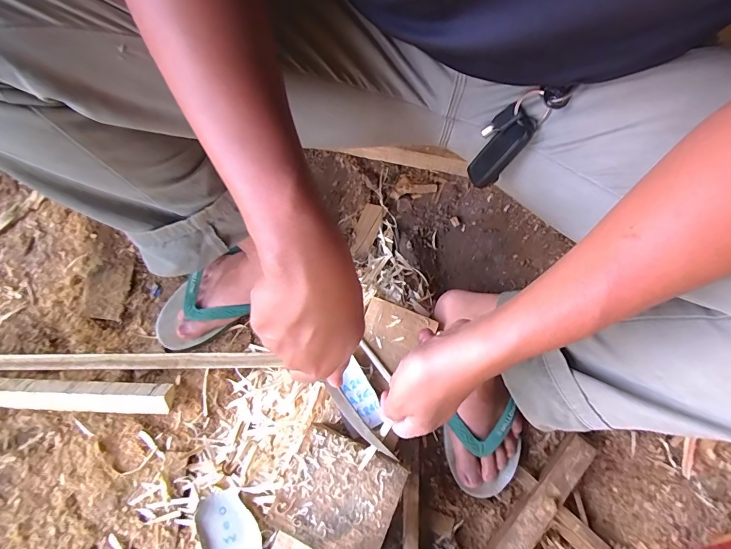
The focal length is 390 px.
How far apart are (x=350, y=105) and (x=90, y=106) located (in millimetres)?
208

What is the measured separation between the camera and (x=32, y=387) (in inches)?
20.20

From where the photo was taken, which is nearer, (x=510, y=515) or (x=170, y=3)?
(x=170, y=3)

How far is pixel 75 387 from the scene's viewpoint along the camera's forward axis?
1.665 feet

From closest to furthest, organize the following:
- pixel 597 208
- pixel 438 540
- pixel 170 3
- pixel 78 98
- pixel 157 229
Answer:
pixel 170 3 → pixel 78 98 → pixel 597 208 → pixel 157 229 → pixel 438 540

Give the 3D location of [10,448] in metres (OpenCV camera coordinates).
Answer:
(-0.460, 0.225, 0.505)

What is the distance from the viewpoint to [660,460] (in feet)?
1.726

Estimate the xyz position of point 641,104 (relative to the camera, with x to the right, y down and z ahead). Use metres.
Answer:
(0.209, -0.129, 0.295)

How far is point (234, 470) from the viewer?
486 millimetres

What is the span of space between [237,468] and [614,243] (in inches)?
18.83

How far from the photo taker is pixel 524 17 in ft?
0.739

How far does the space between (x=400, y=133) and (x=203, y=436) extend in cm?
44.2

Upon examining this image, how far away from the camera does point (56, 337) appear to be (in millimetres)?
575

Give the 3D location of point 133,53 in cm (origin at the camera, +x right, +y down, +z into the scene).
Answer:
(-16.5, -15.8, 27.7)

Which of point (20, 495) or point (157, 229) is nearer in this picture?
point (157, 229)

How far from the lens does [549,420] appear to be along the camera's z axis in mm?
407

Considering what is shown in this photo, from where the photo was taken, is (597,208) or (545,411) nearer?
(597,208)

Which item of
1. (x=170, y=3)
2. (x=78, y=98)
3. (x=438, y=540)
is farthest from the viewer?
(x=438, y=540)

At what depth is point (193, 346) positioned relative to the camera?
0.557m

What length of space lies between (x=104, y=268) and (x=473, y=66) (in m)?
0.579

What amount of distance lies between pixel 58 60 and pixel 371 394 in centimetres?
41.8

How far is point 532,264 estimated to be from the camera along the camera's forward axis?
1.950ft

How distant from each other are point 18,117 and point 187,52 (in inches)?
5.96
